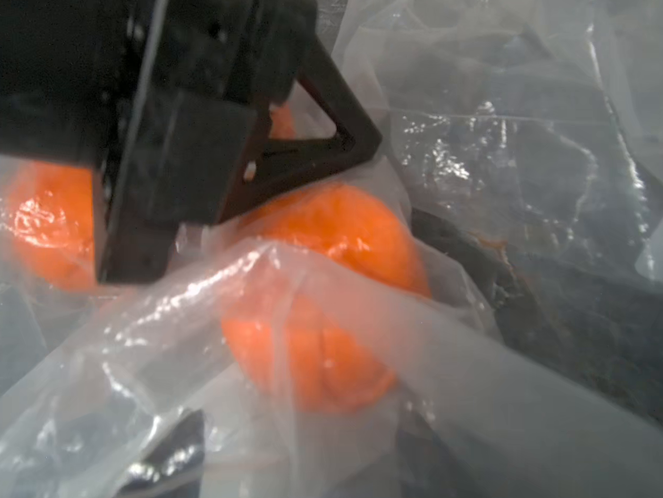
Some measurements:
[request] Can you measure point (512, 48) to point (644, 210) in inches? Return JSON.
[reply] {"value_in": 3.5}
[request] Point (531, 332) from point (466, 450), distance in inches? Return JSON.
[reply] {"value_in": 1.8}
[request] what depth is point (644, 210) at
(in inches) Return JSON.
[reply] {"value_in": 5.5}
[request] distance camera point (531, 332)
(in inches) Return JSON.
[reply] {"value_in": 5.3}
[request] I need to know which of point (352, 159) and point (512, 48) is farther from the camera. Return JSON.
[reply] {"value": "point (512, 48)"}
